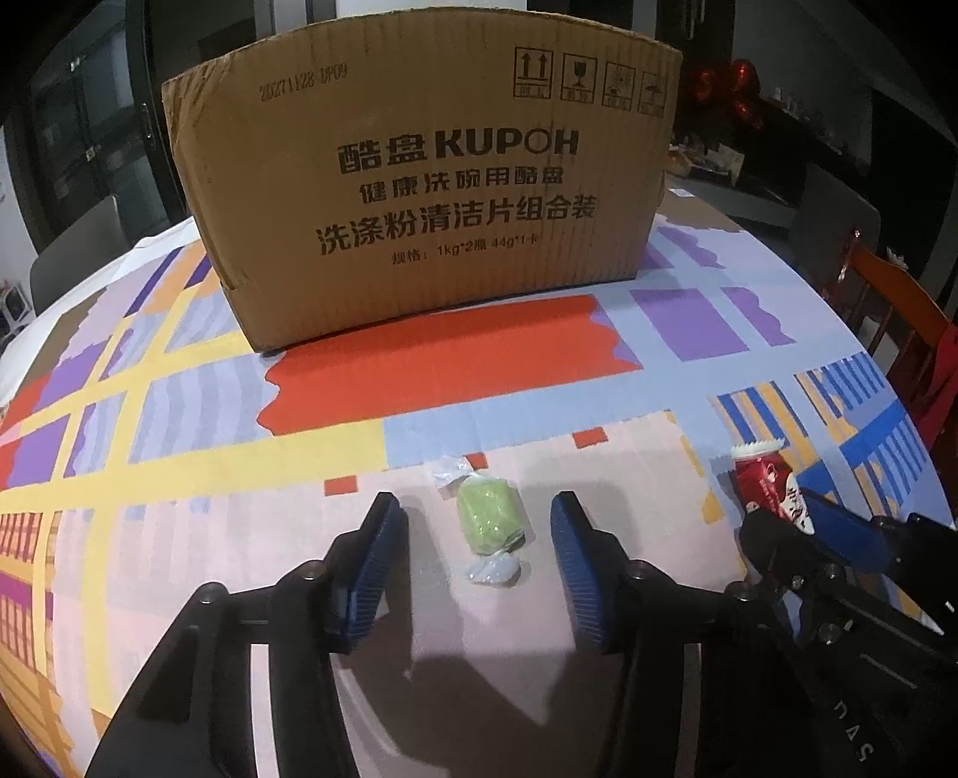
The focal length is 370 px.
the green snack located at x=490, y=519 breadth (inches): 0.7
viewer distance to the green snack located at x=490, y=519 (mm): 115
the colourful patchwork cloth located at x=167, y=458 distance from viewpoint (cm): 13.8
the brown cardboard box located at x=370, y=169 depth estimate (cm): 12.0
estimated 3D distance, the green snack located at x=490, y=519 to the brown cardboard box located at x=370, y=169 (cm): 13.9
